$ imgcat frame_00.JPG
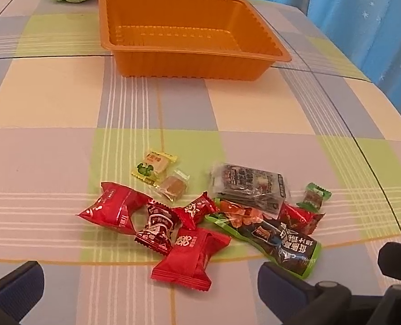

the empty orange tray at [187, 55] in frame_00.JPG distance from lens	43.4 cm.
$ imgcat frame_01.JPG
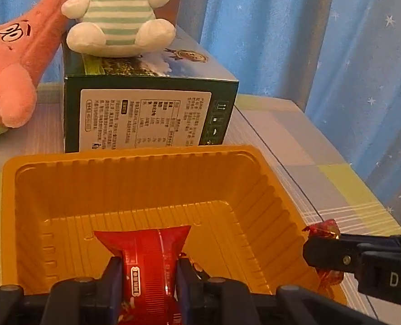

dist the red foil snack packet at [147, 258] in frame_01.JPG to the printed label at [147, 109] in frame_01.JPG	25.6 cm.
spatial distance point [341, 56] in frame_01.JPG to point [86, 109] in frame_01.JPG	63.7 cm.
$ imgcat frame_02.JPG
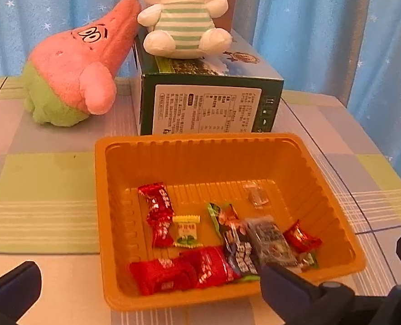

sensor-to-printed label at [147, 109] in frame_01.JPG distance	37.2 cm.
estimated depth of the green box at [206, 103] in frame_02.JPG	45.9 cm.
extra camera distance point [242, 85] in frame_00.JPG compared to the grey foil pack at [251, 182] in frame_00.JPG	16.4 cm.
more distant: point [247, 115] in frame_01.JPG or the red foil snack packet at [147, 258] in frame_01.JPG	Point [247, 115] in frame_01.JPG.
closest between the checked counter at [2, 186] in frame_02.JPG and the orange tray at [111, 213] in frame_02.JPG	The orange tray.
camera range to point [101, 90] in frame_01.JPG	33.8 cm.
